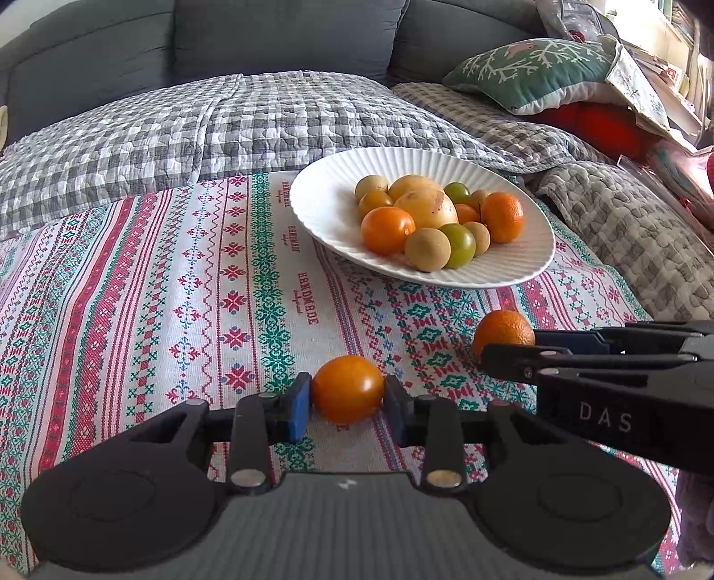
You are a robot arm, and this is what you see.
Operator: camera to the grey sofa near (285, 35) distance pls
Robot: approx. 584 mm
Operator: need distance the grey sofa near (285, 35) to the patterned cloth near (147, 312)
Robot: approx. 752 mm
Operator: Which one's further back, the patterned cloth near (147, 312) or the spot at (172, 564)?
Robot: the patterned cloth near (147, 312)
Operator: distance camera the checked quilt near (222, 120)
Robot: approx. 324 mm
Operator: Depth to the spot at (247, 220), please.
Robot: approx. 277 mm
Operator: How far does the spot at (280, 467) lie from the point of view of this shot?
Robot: approx. 141 mm
